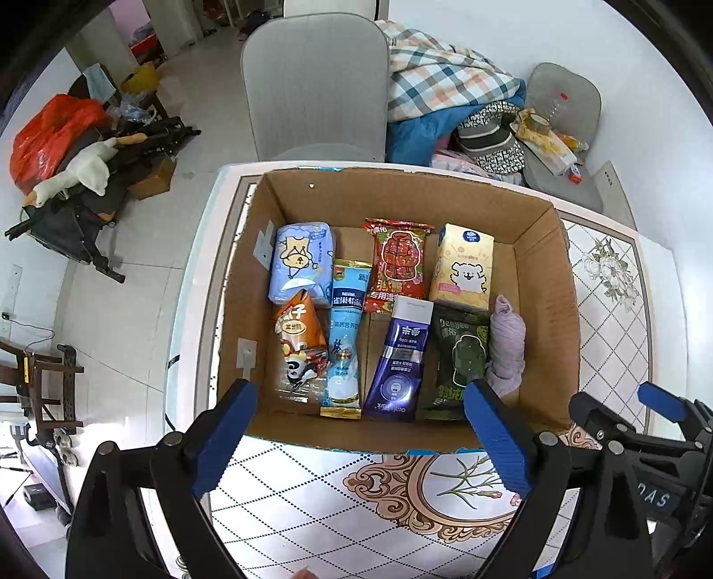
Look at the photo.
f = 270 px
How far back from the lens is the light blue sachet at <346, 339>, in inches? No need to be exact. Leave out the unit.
11
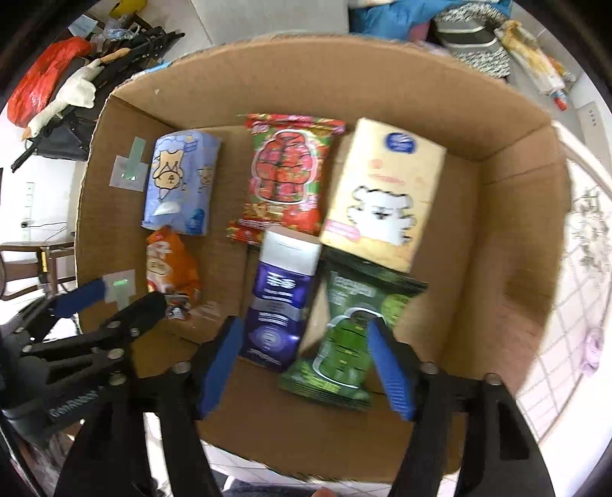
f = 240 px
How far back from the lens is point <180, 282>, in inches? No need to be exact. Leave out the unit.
7
